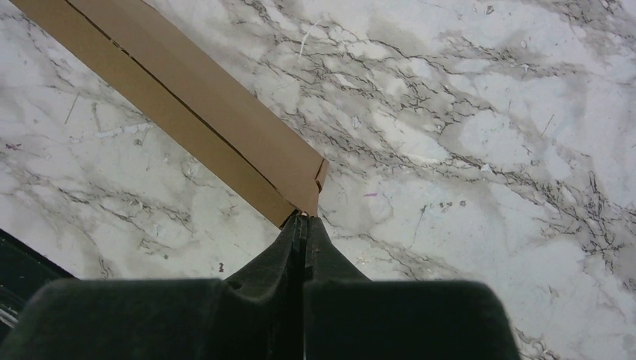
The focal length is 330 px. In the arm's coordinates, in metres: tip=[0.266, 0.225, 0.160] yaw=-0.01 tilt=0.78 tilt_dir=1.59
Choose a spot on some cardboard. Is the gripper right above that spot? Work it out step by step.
Cardboard: at (268, 166)
Going straight down, the gripper lands at: (319, 188)
Offset right in the image ≈ -0.018 m
Offset up in the image ≈ 0.026 m
Image right, in the arm's axes = (cos(yaw), sin(yaw)) = (cos(-0.01), sin(-0.01)) = (1.000, -0.010)
Image up, in the arm's axes = (-sin(yaw), cos(yaw)) = (0.010, 1.000)
Move = offset right × image right + offset up × image up = -0.018 × (1.000, -0.010) + 0.026 × (0.010, 1.000) = (-0.018, 0.026) m
Target = tip + move = (0.266, 0.225) + (-0.018, 0.026) = (0.248, 0.251) m
Distance to move = √((-0.018)² + 0.026²) = 0.032 m
Lined up (within 0.02 m)? 0.032 ≥ 0.02, so no
